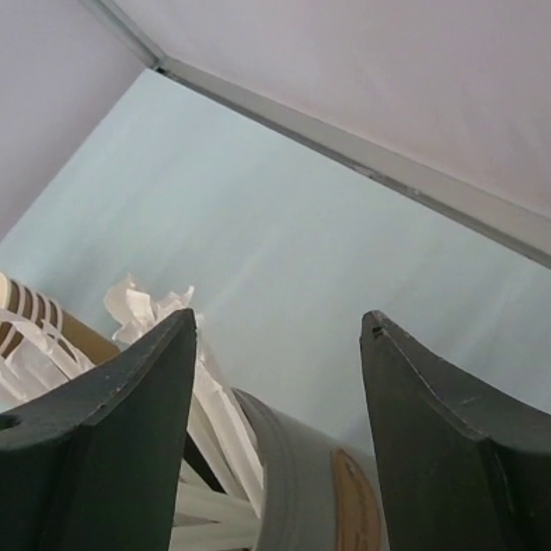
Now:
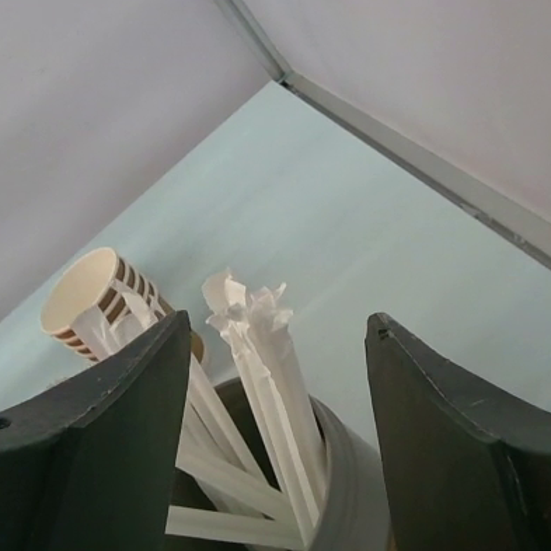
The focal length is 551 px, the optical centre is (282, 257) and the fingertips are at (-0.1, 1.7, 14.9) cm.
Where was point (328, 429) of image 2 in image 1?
[257, 420]
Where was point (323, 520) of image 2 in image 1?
[265, 514]
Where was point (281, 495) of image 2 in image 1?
[225, 497]
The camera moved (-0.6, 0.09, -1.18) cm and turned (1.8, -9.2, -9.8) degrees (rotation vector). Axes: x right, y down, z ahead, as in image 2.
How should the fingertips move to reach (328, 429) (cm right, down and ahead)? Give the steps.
In image 1: (257, 420)
Lens distortion: small, but the parallax is too slight for a reliable depth
Depth ≈ 21.0 cm
Right of the camera = (x - centre x) · depth / focal length = (328 - 282) · 21.0 / 551 = 1.8 cm
Down from the camera = (y - centre y) · depth / focal length = (429 - 257) · 21.0 / 551 = 6.6 cm
Offset = (right, down, depth) - fingertips = (1.8, 6.6, 21.0) - (-0.1, 1.7, 14.9) = (1.9, 4.9, 6.1) cm
Between the fingers? no
